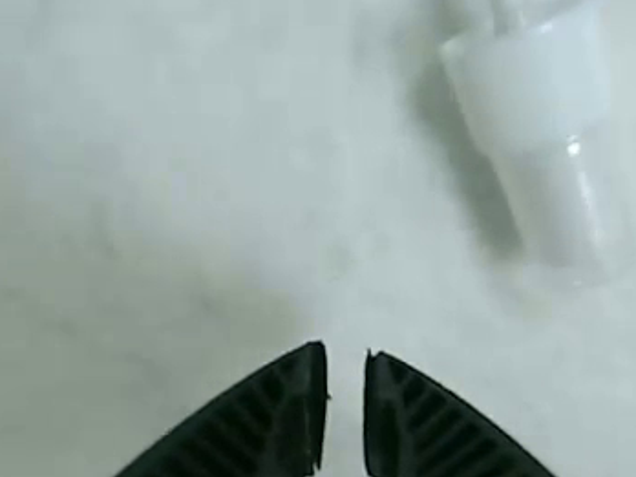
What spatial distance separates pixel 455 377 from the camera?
144 mm

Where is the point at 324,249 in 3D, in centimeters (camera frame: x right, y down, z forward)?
(0.1, 0.2, 13.9)

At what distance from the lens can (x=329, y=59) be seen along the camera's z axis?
13.3cm

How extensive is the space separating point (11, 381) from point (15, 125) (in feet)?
0.140

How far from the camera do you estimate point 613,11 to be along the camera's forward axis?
0.131 meters

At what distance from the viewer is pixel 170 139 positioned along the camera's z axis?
5.34 inches

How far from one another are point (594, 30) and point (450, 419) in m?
0.067

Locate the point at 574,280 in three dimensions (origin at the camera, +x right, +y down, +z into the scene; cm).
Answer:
(4.4, 0.7, 13.9)

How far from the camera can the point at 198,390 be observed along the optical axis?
145 mm

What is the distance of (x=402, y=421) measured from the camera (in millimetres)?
113

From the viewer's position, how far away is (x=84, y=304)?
14.0 centimetres

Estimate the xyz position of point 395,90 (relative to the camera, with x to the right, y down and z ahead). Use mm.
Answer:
(13, -24, 134)

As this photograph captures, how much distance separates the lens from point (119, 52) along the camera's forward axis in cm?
13.3

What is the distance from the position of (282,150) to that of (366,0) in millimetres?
27

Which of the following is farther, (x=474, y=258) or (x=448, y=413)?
(x=474, y=258)

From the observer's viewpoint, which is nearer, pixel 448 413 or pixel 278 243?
pixel 448 413

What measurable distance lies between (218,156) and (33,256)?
3.4 centimetres

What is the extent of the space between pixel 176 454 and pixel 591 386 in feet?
0.253

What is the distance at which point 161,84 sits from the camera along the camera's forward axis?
0.440 ft

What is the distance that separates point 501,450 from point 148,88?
0.254 ft

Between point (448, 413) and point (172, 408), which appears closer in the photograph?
point (448, 413)
